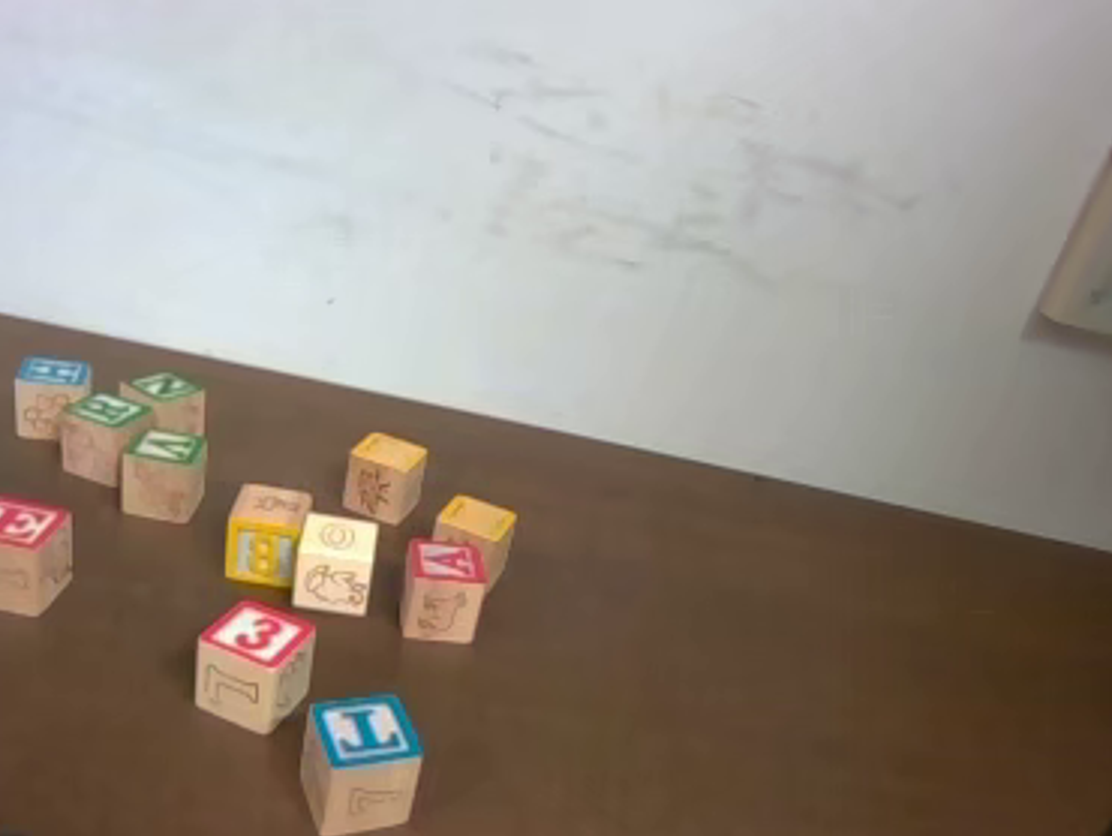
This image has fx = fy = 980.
If the red-faced cube at (259, 645) slid sideways at a constant speed, which way, left or right, would get it out of the photo sooner?

Left.

If I'm facing the camera, should I look to my right or left of the red-faced cube at (259, 645) to find the wooden cube at (13, 539)?

Right.

